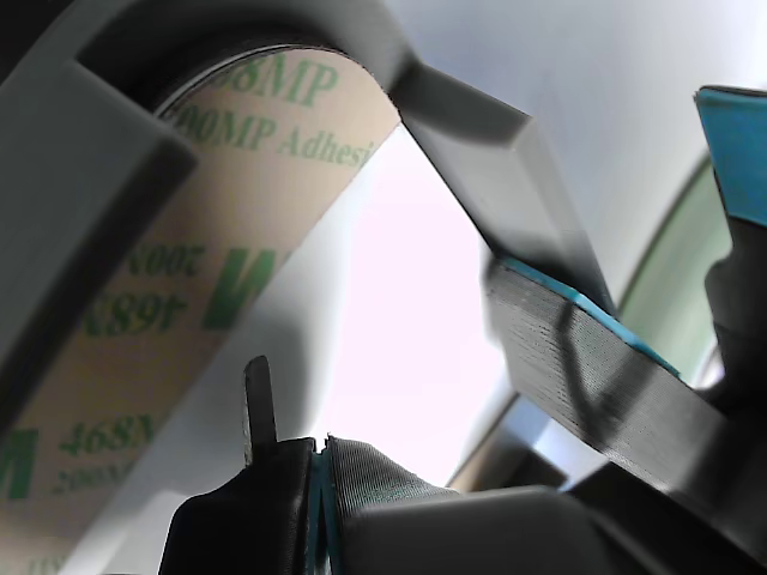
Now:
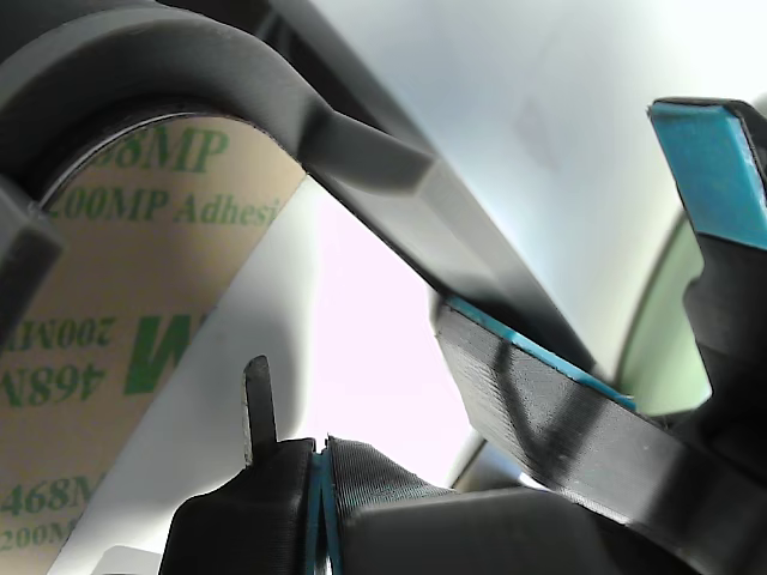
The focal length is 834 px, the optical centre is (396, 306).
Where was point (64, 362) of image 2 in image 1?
[148, 290]
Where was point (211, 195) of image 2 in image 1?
[314, 131]
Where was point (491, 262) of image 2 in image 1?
[559, 224]
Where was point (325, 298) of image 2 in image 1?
[396, 247]
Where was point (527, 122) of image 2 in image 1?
[542, 101]
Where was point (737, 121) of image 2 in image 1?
out of view
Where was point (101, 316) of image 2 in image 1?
[192, 244]
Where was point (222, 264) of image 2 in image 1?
[313, 201]
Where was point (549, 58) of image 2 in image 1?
[568, 39]
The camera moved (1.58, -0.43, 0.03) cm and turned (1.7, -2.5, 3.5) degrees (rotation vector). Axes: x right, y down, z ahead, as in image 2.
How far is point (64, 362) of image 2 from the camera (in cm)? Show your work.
In image 1: (148, 290)
Lens distortion: too large to triangulate
Estimated depth ≈ 9.2 cm
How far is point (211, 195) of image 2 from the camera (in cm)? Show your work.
In image 1: (314, 131)
Lens distortion: small
Corrected for the turn = (314, 131) rotated by (-1.7, 2.5, -3.5) degrees = (341, 161)
Shift in x = 341 − 211 = 130 px
Pixels from centre = 341 − 396 = -55 px
Depth = (focal length × move right − pixels from centre × move ahead) / shift = (834 × 1.58 − (-55) × 0.03) / 130 = (1317.72 − (-1.65)) / 130 = 1319.37 / 130 = 10.1 cm
